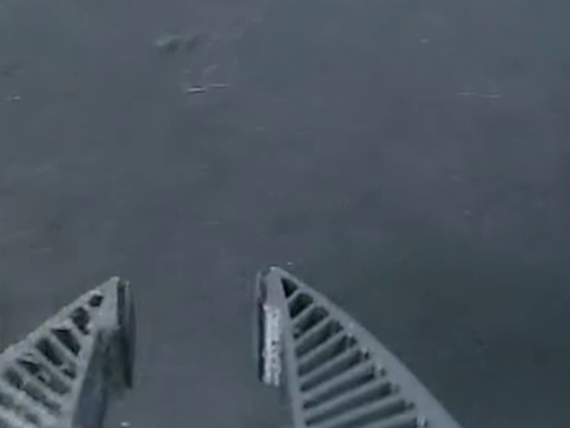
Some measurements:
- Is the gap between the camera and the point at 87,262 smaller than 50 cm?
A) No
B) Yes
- B) Yes
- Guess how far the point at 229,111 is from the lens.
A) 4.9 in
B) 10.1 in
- B) 10.1 in
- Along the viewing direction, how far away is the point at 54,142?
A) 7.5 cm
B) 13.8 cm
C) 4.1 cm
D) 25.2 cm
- D) 25.2 cm
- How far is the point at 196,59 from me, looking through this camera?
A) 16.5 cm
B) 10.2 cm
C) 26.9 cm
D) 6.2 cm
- C) 26.9 cm
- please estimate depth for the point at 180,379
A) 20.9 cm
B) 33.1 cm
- A) 20.9 cm
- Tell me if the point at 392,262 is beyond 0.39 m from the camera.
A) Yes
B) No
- B) No
